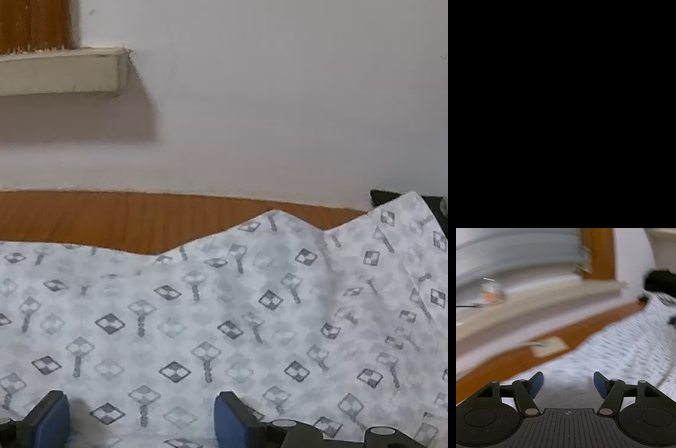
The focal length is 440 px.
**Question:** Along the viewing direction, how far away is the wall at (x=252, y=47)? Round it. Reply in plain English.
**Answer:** That's 30cm.

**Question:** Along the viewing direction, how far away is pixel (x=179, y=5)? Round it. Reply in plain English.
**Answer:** That's 28cm.

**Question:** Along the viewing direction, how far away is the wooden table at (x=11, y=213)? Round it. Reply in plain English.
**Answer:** That's 29cm.

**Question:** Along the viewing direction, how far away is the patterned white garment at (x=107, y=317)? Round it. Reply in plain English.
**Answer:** That's 19cm.

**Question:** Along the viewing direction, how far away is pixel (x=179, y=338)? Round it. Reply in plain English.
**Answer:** That's 19cm.

